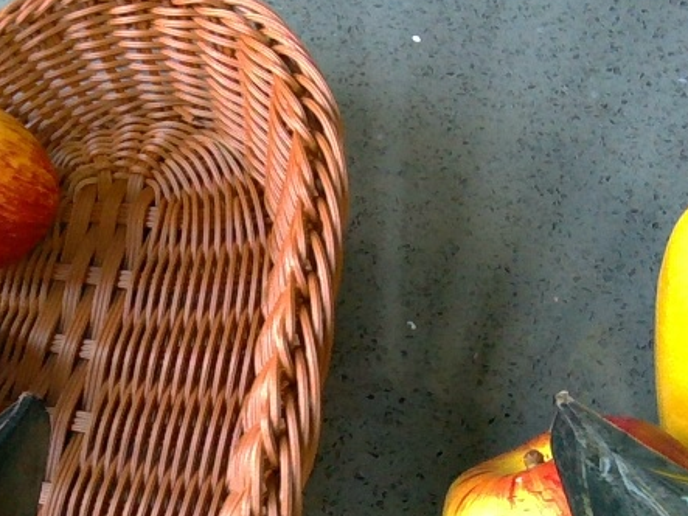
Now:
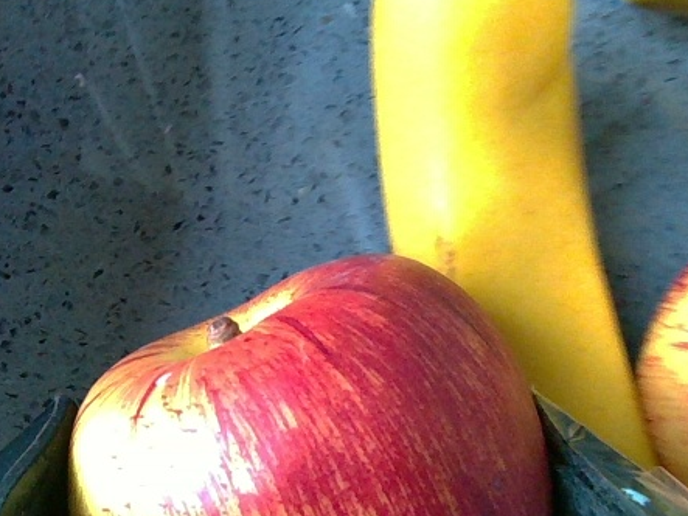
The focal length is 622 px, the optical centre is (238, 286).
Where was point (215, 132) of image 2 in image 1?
[508, 357]
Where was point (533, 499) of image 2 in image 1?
on the gripper
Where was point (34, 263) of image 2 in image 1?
[394, 446]
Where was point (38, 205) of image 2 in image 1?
[392, 408]
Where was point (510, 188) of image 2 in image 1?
out of view
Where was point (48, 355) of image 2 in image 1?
[410, 510]
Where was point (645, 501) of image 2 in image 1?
on the gripper
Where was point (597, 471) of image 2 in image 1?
on the gripper
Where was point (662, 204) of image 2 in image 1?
out of view
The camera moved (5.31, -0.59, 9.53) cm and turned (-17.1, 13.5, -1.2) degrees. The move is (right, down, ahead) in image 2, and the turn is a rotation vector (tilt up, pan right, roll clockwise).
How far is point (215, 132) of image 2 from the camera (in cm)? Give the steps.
Match in image 1: (508, 357)
Lens distortion: small
With the camera's turn undone = (508, 357) rotated by (17.1, -13.5, 1.2) degrees = (349, 174)
Parallax in x = 349 - 215 = 134 px
Pixels from centre = 349 - 238 = 111 px
Depth = (focal length * move right - pixels from centre * move ahead) / parallax = (622 * 5.31 - 111 * 9.53) / 134 = (3302.82 - 1057.83) / 134 = 2244.99 / 134 = 16.8 cm
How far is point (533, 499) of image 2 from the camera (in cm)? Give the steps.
Match in image 1: it moves with the camera, so can't triangulate
Estimated depth: about 7.7 cm
